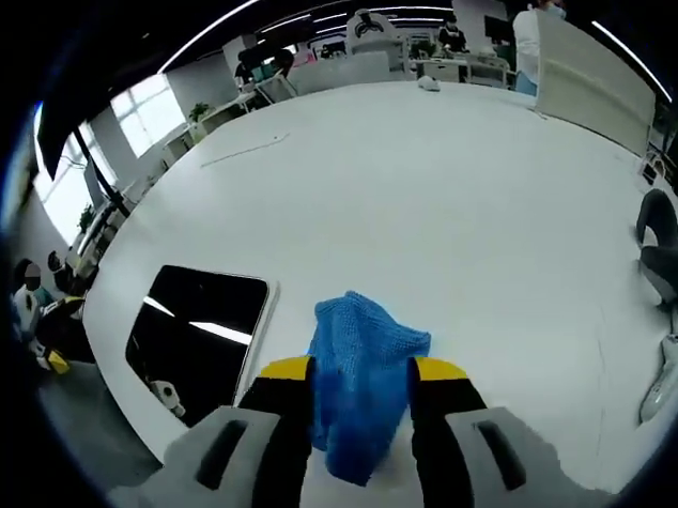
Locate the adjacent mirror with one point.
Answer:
(196, 329)

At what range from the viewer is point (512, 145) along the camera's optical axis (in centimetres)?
26.1

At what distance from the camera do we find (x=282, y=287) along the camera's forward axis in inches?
7.55

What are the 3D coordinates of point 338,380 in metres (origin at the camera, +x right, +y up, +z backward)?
(-0.001, -0.068, -0.108)

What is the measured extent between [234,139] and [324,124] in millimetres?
356

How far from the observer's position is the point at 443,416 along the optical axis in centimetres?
5.8

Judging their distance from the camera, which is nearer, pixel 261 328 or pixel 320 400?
pixel 320 400

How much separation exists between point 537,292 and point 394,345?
131 mm

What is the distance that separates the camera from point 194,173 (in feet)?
1.69

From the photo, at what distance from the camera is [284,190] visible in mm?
292

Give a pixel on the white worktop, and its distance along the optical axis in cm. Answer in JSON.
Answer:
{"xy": [446, 201], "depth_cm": 21.0}

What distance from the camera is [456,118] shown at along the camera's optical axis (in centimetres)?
35.6

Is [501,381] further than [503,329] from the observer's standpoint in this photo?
No

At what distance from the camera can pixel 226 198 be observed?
0.33 metres

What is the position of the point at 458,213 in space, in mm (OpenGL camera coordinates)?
(117, 41, -197)

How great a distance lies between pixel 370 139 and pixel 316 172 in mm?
119

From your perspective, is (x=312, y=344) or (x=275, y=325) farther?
(x=275, y=325)

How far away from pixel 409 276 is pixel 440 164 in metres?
0.18

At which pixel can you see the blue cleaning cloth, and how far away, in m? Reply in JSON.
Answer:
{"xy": [363, 367], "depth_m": 0.110}

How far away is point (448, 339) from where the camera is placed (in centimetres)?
13.1
